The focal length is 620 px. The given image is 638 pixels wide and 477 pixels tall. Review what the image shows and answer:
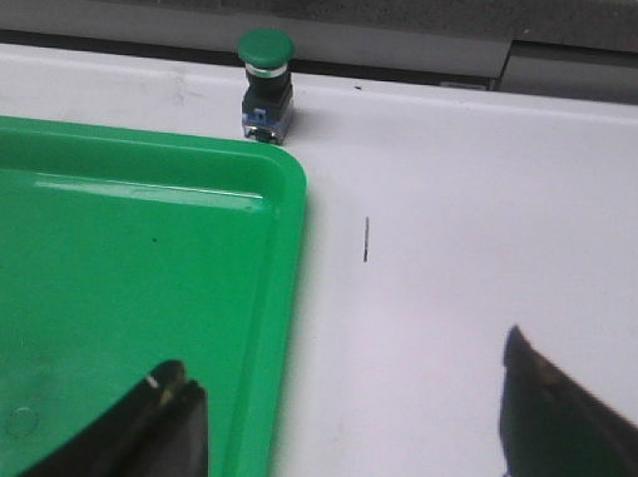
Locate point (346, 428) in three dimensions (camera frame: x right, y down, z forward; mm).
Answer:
(15, 103, 335)

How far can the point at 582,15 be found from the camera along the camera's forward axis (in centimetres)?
43.9

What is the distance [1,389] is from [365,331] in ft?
0.662

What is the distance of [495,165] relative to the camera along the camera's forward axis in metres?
0.460

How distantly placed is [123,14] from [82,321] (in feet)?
0.834

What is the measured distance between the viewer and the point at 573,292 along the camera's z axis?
396 mm

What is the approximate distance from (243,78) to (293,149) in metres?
0.092

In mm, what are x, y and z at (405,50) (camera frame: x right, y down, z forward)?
(70, -152, 496)

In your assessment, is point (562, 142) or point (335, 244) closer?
point (335, 244)

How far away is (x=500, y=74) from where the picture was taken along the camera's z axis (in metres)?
0.512

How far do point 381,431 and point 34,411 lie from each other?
0.184 metres

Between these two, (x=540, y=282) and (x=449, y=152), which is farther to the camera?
(x=449, y=152)

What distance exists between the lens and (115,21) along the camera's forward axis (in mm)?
497

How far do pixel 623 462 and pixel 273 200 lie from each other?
35.6cm

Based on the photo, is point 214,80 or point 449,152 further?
point 214,80

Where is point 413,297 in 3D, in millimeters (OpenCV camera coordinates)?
(59, 37, 388)

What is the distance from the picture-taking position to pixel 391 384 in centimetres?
35.2

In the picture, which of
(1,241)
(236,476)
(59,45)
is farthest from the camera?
(59,45)

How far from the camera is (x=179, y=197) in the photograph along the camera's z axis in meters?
0.427

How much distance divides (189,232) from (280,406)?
134 millimetres

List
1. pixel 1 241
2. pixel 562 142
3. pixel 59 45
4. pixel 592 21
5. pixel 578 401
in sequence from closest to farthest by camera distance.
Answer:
pixel 578 401 < pixel 1 241 < pixel 592 21 < pixel 562 142 < pixel 59 45

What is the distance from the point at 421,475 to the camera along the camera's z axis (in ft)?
1.058

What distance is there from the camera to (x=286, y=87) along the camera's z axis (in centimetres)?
44.1
